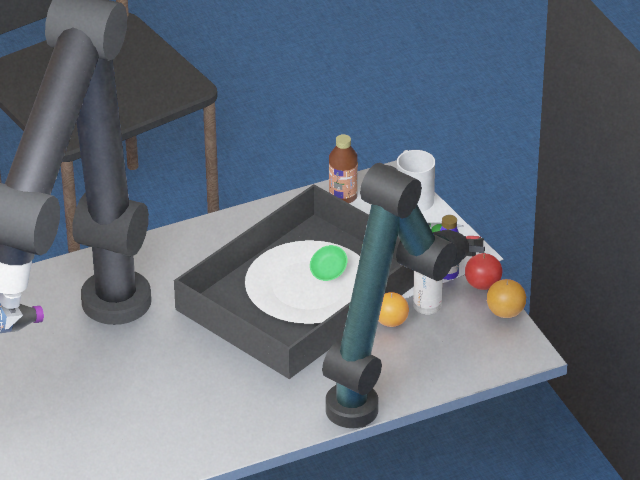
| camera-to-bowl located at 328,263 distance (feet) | 16.5 |
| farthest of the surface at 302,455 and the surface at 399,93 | surface at 399,93 |
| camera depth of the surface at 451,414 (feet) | 18.8 |
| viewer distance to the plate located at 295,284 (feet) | 16.4 |
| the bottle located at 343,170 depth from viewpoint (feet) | 16.9 |
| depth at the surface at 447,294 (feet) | 16.4 |
